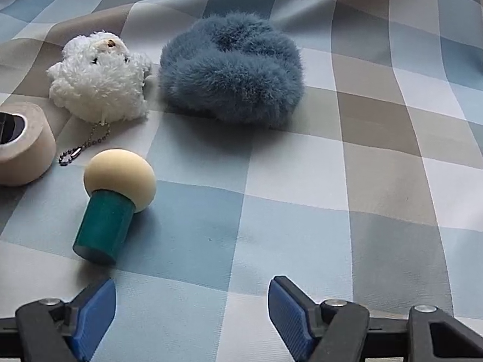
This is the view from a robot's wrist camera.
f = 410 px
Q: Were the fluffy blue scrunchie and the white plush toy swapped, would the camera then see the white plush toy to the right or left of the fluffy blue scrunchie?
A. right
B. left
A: A
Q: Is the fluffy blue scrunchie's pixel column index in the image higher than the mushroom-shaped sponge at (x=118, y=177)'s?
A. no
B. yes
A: B
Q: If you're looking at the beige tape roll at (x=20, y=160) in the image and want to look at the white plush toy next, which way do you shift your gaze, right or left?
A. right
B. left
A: A
